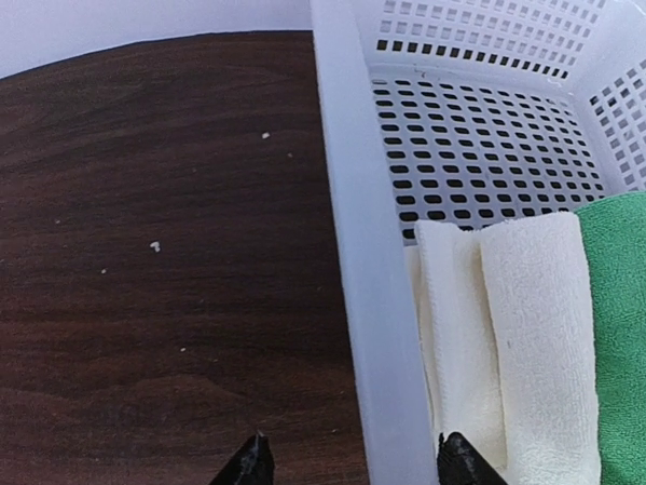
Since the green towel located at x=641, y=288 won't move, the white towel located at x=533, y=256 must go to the right in the image to meet it.
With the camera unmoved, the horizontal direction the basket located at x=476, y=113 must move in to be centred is left.
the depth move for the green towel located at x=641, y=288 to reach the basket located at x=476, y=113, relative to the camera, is farther
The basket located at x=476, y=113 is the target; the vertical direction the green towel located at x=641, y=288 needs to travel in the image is up.
